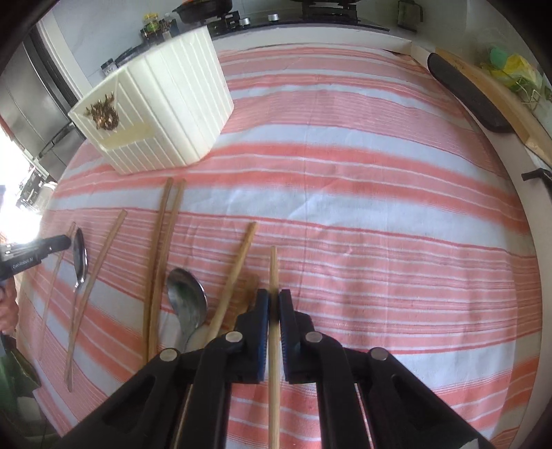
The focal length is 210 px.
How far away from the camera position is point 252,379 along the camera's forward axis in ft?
0.193

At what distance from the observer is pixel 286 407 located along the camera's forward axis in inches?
3.92

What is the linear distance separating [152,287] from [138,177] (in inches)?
5.67

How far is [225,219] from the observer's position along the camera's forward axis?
0.162 meters

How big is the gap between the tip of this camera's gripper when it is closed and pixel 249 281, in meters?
0.020

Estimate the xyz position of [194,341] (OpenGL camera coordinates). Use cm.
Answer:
(-5.3, -7.0, -12.6)

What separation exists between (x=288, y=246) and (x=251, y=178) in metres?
0.070

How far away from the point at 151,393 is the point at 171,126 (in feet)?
0.623

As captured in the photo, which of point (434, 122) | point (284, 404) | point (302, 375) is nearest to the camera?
point (302, 375)

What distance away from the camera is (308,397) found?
0.328 feet

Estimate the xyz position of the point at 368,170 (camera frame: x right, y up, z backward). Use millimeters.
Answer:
(81, 57, -158)

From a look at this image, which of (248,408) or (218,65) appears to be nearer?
(248,408)

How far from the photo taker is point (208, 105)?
179mm

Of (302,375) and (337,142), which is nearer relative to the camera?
(302,375)

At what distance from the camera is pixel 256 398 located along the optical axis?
0.105m

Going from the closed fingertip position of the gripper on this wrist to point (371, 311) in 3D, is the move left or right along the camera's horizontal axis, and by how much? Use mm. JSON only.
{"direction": "right", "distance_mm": 60}

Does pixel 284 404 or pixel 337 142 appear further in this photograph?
pixel 337 142

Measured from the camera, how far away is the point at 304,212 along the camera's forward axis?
6.00 inches

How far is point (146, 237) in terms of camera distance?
16.9 cm

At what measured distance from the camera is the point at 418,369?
9.2 centimetres

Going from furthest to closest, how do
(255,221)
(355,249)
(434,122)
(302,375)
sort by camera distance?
1. (434,122)
2. (255,221)
3. (355,249)
4. (302,375)

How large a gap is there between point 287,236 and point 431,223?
11.5cm

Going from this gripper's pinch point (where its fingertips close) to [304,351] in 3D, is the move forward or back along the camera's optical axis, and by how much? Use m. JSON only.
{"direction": "back", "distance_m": 0.061}

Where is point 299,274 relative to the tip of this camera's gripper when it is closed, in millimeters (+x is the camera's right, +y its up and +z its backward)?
(16, 14, -6)

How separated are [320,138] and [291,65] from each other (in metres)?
0.236

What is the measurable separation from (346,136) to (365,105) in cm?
7.5

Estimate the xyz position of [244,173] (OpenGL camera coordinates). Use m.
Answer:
(-0.024, 0.057, -0.177)
